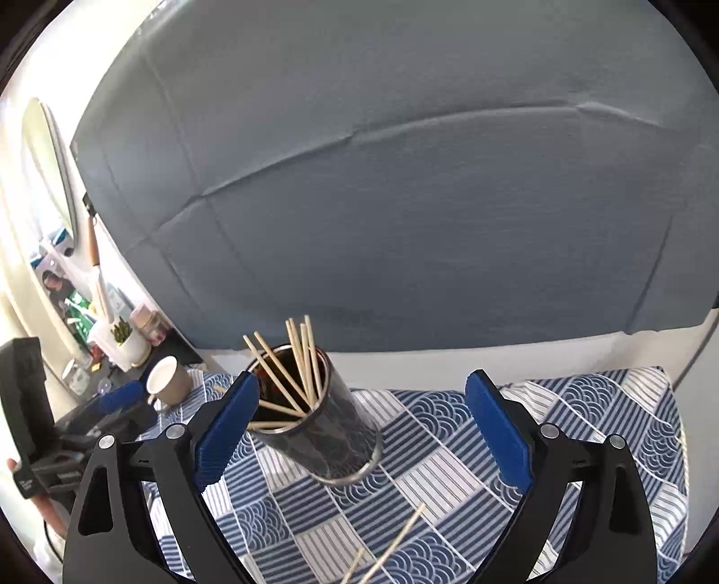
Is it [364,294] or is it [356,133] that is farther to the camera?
[364,294]

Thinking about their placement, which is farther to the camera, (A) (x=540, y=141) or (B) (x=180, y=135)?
(B) (x=180, y=135)

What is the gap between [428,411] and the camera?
335 mm

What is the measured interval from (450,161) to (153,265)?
537mm

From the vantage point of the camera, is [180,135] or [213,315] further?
[213,315]

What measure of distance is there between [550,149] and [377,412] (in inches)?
14.62

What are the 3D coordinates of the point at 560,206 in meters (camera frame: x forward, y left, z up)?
(0.204, -0.193, 0.089)

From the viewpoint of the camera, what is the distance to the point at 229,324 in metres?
0.48

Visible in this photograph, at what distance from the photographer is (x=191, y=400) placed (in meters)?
0.47

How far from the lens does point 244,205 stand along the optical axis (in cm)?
29.4

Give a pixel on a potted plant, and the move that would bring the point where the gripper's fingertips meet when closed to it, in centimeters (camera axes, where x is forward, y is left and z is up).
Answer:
[126,341], offset (35.5, 56.2, -6.6)

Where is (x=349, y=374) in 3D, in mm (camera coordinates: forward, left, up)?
(439, 15, -124)

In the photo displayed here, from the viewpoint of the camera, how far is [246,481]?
1.035 ft

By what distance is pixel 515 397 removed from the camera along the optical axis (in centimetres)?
30.1

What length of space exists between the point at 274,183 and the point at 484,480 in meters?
0.40

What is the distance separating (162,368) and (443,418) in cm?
55.9

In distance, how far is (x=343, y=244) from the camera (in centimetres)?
30.2

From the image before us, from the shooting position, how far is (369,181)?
244 millimetres

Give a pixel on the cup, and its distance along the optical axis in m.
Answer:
(324, 431), 0.220 m
